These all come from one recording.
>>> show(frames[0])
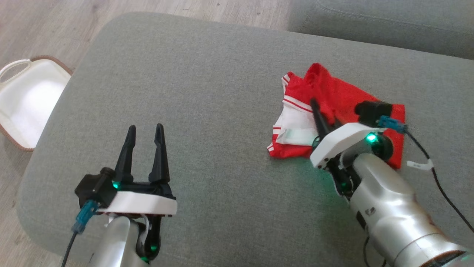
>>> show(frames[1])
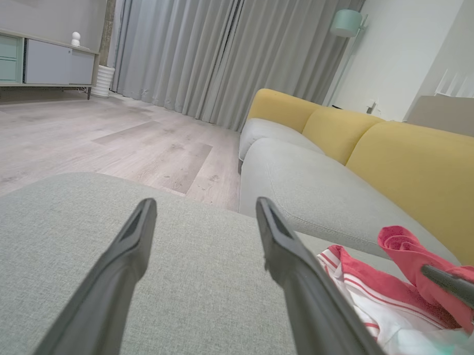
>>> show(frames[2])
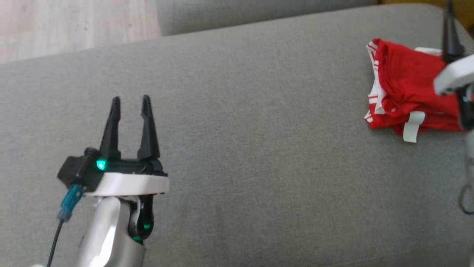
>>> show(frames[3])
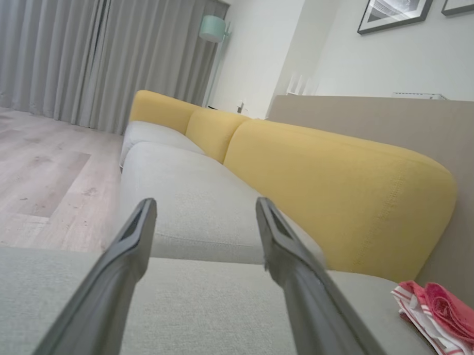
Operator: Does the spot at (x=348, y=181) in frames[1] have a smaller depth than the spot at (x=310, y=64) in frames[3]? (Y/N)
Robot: Y
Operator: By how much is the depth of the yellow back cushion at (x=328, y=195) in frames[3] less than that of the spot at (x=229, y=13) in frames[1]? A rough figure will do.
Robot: 242 centimeters
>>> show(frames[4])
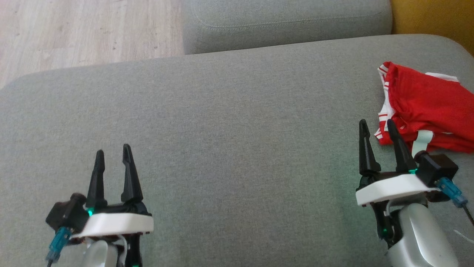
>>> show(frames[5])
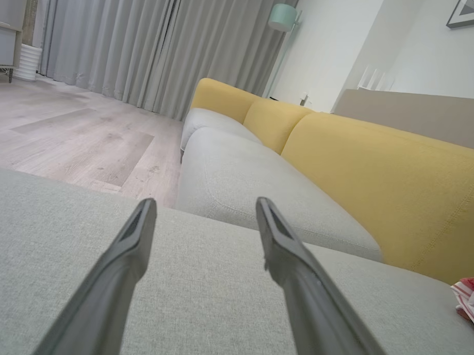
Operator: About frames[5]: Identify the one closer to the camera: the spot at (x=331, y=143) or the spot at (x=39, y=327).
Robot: The spot at (x=39, y=327)
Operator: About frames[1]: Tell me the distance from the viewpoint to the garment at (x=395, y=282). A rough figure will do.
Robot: 31 centimeters
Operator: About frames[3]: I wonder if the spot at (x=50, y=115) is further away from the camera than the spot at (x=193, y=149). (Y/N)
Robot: Y
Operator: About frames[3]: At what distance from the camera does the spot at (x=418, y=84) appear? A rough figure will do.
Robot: 127 centimeters
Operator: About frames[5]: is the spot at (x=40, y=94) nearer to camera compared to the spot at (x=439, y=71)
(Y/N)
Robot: N
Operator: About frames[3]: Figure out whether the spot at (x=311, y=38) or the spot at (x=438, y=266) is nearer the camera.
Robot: The spot at (x=438, y=266)
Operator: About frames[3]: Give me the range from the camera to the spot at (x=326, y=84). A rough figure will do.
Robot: 183 centimeters
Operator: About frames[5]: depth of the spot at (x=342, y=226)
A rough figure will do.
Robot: 74 centimeters
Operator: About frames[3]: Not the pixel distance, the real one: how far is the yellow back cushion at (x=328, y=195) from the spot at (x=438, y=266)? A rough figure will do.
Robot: 39 centimeters
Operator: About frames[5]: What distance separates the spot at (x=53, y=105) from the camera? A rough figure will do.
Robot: 197 centimeters
